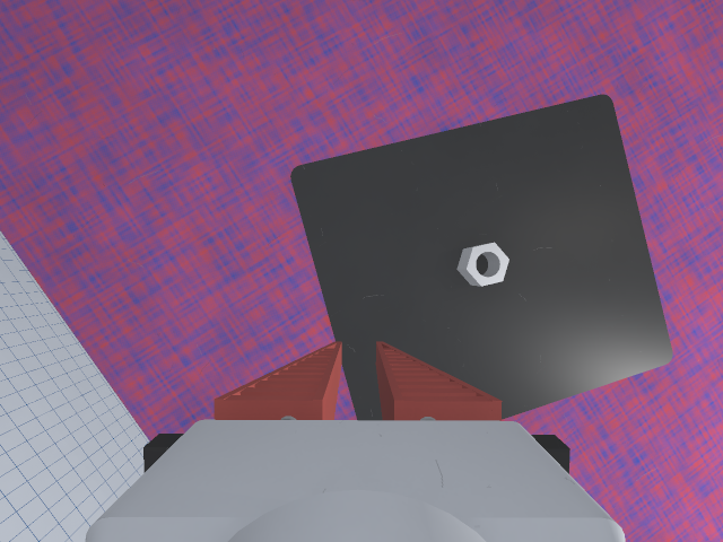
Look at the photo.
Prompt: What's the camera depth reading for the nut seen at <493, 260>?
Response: 0.264 m

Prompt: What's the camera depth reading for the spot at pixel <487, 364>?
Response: 0.274 m

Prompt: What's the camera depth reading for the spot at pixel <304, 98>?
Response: 0.259 m

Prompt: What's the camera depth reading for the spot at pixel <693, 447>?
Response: 0.299 m

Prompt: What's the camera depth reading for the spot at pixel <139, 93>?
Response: 0.246 m

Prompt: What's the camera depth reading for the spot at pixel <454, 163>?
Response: 0.270 m

